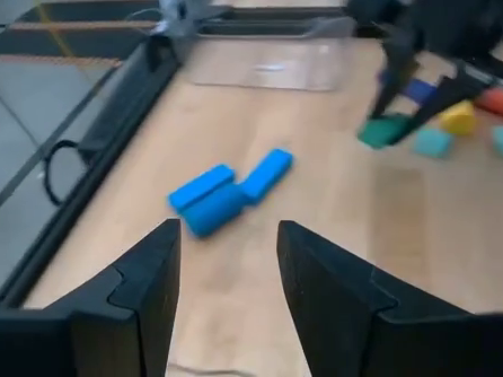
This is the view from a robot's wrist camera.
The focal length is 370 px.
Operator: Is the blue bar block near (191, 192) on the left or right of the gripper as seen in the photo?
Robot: left
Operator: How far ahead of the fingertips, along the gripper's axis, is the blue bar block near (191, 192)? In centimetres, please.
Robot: 26.9 cm
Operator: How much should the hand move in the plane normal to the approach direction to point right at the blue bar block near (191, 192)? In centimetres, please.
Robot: left: 1.9 cm, down: 9.5 cm
